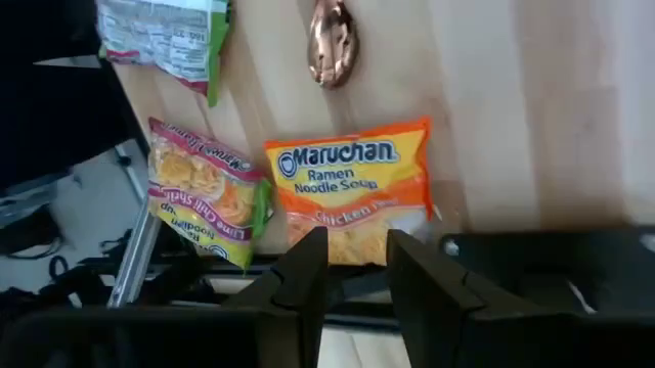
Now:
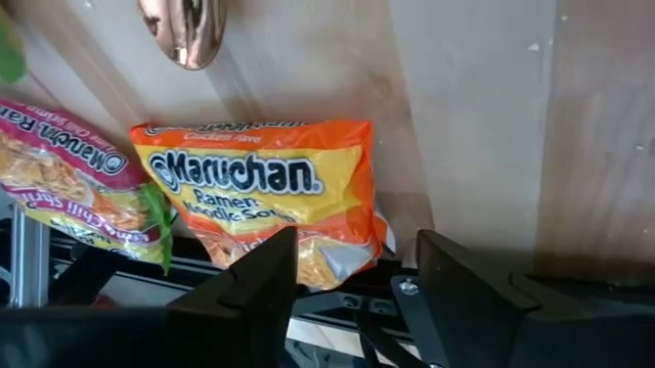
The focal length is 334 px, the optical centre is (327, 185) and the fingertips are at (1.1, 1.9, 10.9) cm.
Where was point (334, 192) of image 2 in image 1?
[406, 160]
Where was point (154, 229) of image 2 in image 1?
[248, 229]
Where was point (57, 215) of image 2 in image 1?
[182, 213]
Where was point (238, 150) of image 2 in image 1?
[345, 141]
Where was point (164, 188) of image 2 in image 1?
[280, 179]
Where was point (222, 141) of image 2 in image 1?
[333, 139]
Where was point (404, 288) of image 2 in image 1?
[450, 247]
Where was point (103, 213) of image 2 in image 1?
[223, 206]
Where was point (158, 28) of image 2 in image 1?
[322, 60]
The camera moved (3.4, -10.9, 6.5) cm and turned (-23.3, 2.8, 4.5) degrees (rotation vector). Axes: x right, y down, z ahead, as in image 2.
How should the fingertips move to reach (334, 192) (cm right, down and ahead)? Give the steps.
Match in image 1: (406, 160)
Lens distortion: small
With the camera's turn undone = (406, 160) rotated by (23.3, -2.8, -4.5) degrees = (389, 5)
Shift in y = 5 - 192 = -187 px
Pixels from centre = 5 - 185 = -180 px
Depth = (focal length * move down - pixels from centre * move ahead) / shift = (334 * (-10.9) - (-180) * 6.5) / (-187) = (-3640.6 - (-1170)) / (-187) = -2470.6 / (-187) = 13.2 cm
Right of the camera = (x - centre x) * depth / focal length = (334 - 327) * 13.2 / 334 = 0.3 cm
Down from the camera = (y - centre y) * depth / focal length = (192 - 185) * 13.2 / 334 = 0.3 cm
From the fingertips = (right, down, depth) - fingertips = (0.3, 0.3, 13.2) - (1.1, 1.9, 10.9) = (-0.8, -1.6, 2.3) cm
Would closing now pinch that exact spot? no
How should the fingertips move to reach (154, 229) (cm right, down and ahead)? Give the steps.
Match in image 1: (248, 229)
Lens distortion: small
With the camera's turn undone = (248, 229) rotated by (23.3, -2.8, -4.5) degrees = (226, 97)
Shift in y = 97 - 229 = -132 px
Pixels from centre = 97 - 185 = -88 px
Depth = (focal length * move down - pixels from centre * move ahead) / shift = (334 * (-10.9) - (-88) * 6.5) / (-132) = (-3640.6 - (-572)) / (-132) = -3068.6 / (-132) = 23.2 cm
Right of the camera = (x - centre x) * depth / focal length = (154 - 327) * 23.2 / 334 = -12.0 cm
Down from the camera = (y - centre y) * depth / focal length = (229 - 185) * 23.2 / 334 = 3.1 cm
From the fingertips = (right, down, depth) - fingertips = (-12.0, 3.1, 23.2) - (1.1, 1.9, 10.9) = (-13.1, 1.2, 12.3) cm
Would closing now pinch that exact spot? no
